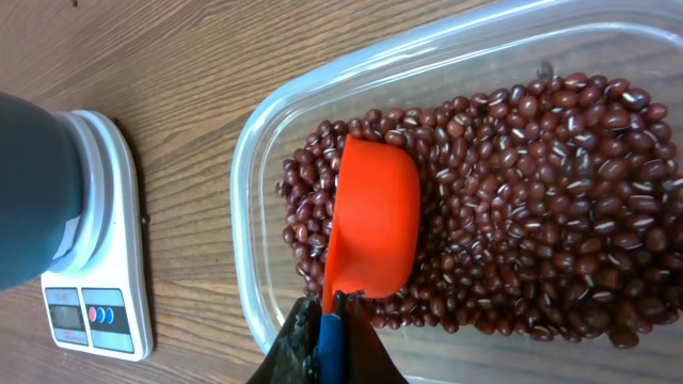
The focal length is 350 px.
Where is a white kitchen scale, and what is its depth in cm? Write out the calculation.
Position in the image: (93, 278)
Edges: (76, 111), (101, 354)
Apparent size = sqrt((101 - 76)^2 + (354 - 111)^2) = 244 px
True size ≈ 21.3 cm
Depth = focal length * true size / apparent size = 350 * 21.3 / 244 = 30.6 cm
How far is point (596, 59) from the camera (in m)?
0.141
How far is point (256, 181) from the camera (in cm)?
14.2
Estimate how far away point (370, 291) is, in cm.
12.5
